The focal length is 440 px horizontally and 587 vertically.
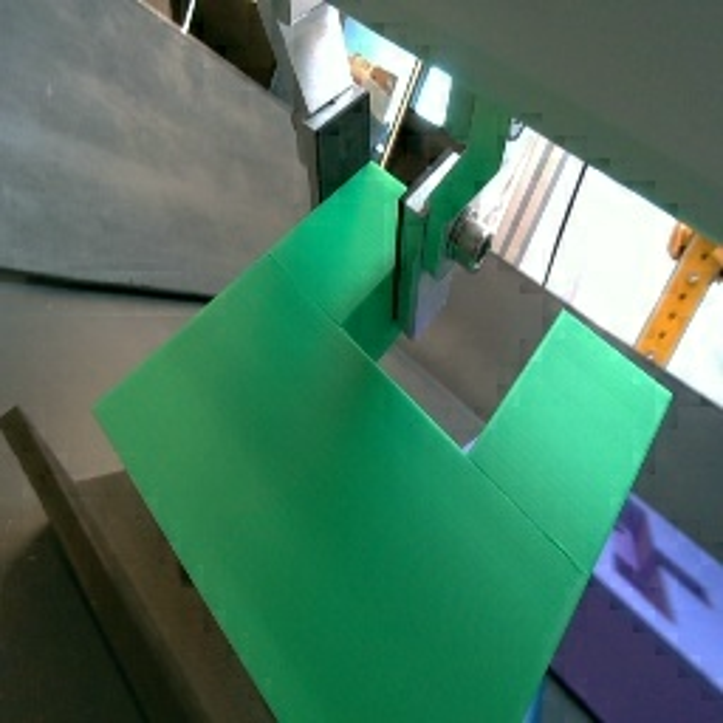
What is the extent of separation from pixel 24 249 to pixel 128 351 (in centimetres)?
7.7

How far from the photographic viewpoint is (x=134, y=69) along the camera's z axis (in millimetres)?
369

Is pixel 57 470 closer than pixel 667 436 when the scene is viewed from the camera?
Yes

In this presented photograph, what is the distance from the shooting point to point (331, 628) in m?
0.083

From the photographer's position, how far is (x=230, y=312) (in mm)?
115

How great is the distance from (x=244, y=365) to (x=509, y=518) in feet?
0.217

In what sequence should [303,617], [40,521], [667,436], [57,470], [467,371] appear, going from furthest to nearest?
[467,371]
[667,436]
[40,521]
[57,470]
[303,617]

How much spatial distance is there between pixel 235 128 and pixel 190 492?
1.432 feet

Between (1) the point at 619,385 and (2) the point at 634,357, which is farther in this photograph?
(2) the point at 634,357

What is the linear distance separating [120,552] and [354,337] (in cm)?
11.3

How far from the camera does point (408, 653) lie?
81mm

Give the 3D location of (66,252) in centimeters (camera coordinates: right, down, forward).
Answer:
(-19.1, -5.4, 29.0)

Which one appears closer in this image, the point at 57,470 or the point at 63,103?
the point at 57,470

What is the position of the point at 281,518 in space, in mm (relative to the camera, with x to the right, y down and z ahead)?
(-15, 25, 92)

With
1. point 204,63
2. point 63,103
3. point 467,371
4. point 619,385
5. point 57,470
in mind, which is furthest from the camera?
point 467,371

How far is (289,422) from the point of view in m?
0.102

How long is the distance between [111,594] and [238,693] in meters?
0.056

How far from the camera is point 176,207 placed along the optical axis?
0.378 meters

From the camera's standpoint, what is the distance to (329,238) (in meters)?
0.128

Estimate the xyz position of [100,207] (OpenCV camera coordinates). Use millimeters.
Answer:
(-184, -84, 317)

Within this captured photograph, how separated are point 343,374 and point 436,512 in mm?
33

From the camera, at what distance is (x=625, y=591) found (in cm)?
23.8

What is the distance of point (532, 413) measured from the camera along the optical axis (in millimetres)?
103
